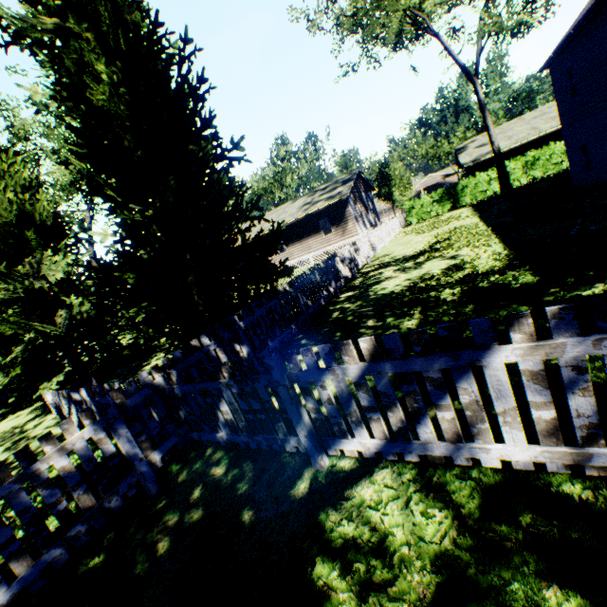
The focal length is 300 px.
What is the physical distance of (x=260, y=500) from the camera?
317 cm

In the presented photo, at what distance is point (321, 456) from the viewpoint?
322cm

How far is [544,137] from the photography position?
24.7 meters

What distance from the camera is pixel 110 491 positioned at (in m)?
3.57

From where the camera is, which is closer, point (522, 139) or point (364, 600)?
point (364, 600)

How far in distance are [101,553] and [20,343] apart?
31.4 ft

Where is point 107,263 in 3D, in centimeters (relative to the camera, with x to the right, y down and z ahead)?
(-455, -94, 705)

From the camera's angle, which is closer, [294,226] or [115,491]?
[115,491]

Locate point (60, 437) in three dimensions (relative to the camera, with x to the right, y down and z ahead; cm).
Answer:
(-629, 347, 784)

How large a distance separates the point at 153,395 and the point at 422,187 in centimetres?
7656

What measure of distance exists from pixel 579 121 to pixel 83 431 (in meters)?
21.7

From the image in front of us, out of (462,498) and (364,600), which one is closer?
(364,600)

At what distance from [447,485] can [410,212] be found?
25.7m

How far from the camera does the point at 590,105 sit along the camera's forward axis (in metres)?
13.1

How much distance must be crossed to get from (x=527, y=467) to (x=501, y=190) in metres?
22.9

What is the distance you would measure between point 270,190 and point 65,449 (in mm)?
63981

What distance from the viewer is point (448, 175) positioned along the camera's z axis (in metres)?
66.6

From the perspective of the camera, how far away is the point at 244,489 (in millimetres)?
3406

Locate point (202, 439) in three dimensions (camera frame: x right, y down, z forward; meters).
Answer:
(-1.48, 1.99, 4.44)

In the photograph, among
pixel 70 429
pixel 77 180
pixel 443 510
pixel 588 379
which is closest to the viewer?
pixel 588 379

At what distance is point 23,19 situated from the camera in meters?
6.15

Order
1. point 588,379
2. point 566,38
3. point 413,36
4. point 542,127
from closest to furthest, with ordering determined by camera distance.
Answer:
point 588,379, point 566,38, point 413,36, point 542,127

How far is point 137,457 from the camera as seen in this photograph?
3.83m
